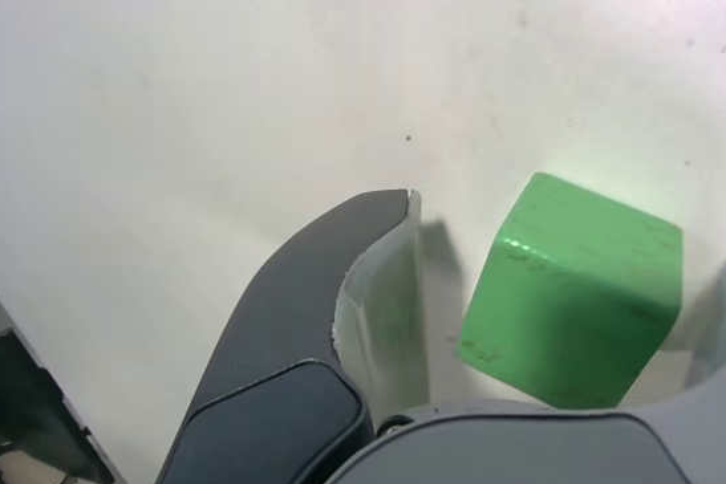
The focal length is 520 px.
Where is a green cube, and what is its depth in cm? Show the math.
Position in the image: (574, 292)
Endpoints: (484, 263), (666, 336)
Apparent span = √((666 - 484)² + (336 - 263)²) = 196 px
Real span ≈ 4.1 cm
Distance = focal length · real span / apparent span = 520 · 4.1 / 196 = 10.9 cm
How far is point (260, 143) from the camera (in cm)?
17.7
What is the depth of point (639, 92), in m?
0.122
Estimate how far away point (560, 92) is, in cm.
12.9
